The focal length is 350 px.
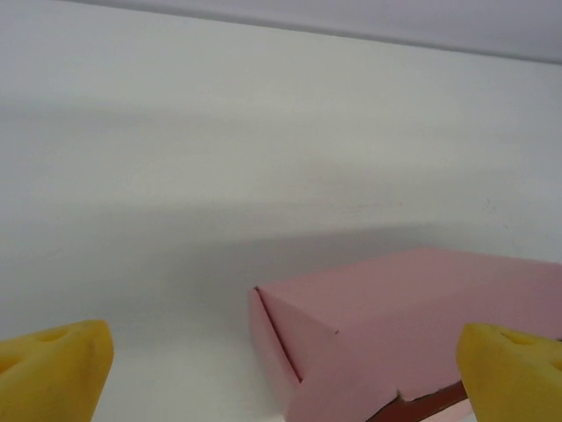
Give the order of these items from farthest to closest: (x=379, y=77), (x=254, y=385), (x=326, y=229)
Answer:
(x=379, y=77) → (x=326, y=229) → (x=254, y=385)

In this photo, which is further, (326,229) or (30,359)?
(326,229)

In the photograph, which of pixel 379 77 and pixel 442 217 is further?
pixel 379 77

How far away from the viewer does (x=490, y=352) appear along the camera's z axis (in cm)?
7.7

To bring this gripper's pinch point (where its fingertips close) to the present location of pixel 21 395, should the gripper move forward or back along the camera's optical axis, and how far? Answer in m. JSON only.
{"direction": "back", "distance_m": 0.026}

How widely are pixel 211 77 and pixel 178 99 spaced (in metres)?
0.05

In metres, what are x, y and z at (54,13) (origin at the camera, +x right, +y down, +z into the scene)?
(-0.246, -0.216, 0.374)

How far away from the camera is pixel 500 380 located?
0.242 ft

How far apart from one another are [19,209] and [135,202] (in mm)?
81

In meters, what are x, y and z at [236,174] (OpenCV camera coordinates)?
(-0.038, -0.033, 0.315)

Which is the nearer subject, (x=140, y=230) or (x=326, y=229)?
(x=140, y=230)

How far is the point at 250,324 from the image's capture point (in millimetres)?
244

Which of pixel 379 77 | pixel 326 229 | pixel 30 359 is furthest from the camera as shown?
pixel 379 77

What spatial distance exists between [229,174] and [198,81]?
12.6 cm

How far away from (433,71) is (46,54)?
1.544 ft

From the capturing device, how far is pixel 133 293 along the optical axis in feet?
0.79

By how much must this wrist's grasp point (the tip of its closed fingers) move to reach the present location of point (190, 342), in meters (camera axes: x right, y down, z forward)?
(-0.061, 0.055, 0.141)

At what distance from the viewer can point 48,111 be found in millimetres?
306

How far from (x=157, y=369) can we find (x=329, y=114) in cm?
29.8

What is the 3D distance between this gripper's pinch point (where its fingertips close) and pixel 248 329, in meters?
0.16

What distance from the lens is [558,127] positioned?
1.553 feet

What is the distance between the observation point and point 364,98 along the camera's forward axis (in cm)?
41.4

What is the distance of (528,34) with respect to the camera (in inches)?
21.68

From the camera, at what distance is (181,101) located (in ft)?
1.14

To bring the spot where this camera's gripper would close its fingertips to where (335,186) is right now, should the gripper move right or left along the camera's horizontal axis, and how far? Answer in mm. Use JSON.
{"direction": "right", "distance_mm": 54}

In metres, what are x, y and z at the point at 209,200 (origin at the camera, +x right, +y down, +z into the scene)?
(-0.059, -0.009, 0.295)

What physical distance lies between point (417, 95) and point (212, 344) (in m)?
0.39
